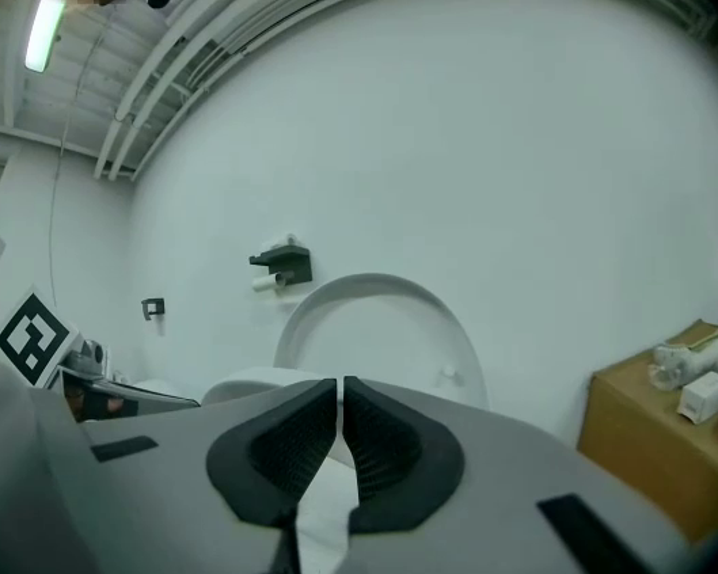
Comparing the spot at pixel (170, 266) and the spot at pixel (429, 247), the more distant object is the spot at pixel (170, 266).
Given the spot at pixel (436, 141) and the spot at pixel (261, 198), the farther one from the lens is the spot at pixel (261, 198).
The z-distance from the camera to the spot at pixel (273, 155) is 65 cm.
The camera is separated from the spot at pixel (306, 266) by 59 cm.
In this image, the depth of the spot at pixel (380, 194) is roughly 52 cm.
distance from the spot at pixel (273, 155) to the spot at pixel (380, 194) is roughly 47 cm
